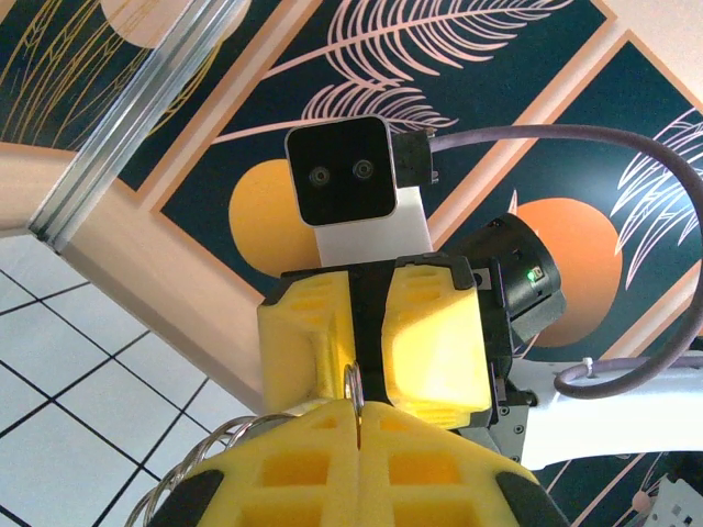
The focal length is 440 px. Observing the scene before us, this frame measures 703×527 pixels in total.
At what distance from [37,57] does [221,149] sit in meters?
0.24

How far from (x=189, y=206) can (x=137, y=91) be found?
0.17 metres

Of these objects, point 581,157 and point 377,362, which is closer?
point 377,362

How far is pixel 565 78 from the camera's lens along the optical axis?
1.969 ft

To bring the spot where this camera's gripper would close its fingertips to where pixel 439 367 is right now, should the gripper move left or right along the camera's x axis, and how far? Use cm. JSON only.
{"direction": "right", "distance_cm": 2.1}

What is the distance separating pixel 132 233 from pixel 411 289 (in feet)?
2.04

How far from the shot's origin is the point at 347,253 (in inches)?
7.81

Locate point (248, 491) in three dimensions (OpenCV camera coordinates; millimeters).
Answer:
(-14, 31, 60)

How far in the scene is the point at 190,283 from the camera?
0.66 meters

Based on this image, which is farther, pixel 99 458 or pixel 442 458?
pixel 99 458

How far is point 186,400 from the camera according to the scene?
0.52m

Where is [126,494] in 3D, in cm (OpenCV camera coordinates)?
(-19.0, 19.5, 36.6)

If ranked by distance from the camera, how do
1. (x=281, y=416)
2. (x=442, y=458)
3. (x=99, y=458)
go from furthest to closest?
(x=99, y=458)
(x=281, y=416)
(x=442, y=458)

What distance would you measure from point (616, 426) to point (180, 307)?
0.58 meters

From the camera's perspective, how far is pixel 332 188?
7.24 inches

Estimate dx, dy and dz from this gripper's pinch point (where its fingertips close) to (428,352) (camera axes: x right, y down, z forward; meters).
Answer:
(0.018, -0.013, 0.013)

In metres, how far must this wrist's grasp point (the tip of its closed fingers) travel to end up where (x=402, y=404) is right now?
0.02

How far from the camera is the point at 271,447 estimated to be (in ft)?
0.23

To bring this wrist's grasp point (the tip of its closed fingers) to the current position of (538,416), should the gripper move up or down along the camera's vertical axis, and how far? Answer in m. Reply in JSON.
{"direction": "down", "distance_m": 0.059}

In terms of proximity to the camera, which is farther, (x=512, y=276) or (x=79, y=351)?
(x=79, y=351)

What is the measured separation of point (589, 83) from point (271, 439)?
693 millimetres

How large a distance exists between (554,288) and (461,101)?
43.8 cm

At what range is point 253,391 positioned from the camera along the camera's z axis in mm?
683

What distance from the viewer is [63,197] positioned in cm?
60.7

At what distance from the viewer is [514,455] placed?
264 millimetres

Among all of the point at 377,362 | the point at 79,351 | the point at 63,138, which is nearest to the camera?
the point at 377,362

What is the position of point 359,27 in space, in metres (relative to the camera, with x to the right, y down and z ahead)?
(0.014, -0.326, 0.591)
